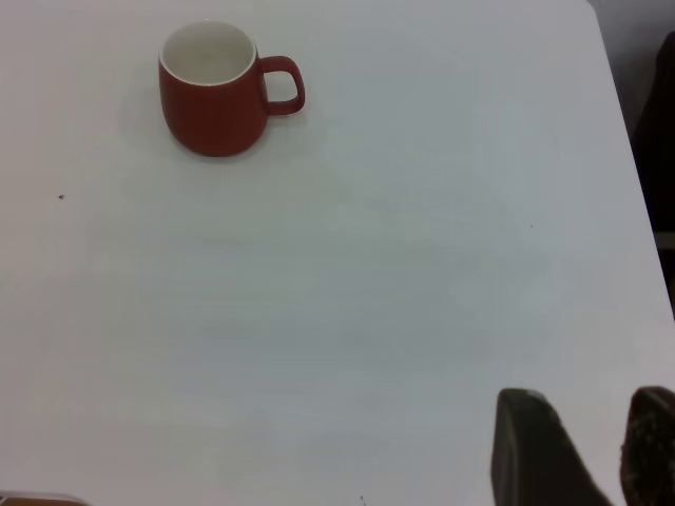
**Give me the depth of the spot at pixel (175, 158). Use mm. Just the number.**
582

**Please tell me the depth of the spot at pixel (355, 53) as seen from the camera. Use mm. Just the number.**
658

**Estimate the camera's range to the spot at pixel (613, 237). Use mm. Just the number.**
560

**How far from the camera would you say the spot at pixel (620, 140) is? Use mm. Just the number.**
614

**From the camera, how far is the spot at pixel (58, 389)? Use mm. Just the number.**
472

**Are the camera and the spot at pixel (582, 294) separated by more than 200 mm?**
Yes.

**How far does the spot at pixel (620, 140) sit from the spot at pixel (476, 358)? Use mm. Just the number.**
276

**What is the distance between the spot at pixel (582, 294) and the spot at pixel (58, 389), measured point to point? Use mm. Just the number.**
415

